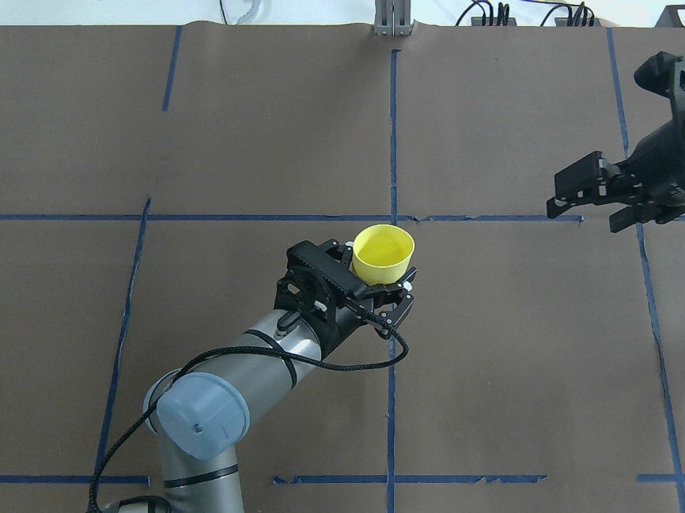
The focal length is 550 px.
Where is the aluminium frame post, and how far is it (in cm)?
(392, 17), 99.2 cm
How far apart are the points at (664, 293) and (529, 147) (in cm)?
32.5
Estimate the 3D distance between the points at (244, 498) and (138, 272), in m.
0.382
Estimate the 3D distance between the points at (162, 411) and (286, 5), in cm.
100.7
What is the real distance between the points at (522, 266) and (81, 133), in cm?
77.7
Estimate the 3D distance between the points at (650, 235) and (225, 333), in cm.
68.2
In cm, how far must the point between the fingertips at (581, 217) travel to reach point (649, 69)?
17.7
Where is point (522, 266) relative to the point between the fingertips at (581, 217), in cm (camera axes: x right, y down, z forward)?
-2.2, 5.0, 22.4
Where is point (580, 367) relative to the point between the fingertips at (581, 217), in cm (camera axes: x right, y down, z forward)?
5.4, 20.1, 17.3
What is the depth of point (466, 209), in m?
0.901
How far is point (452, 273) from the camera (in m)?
0.863
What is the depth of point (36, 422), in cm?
77.6
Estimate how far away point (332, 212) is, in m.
0.900
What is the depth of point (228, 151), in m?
0.938
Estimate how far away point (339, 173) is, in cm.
92.9
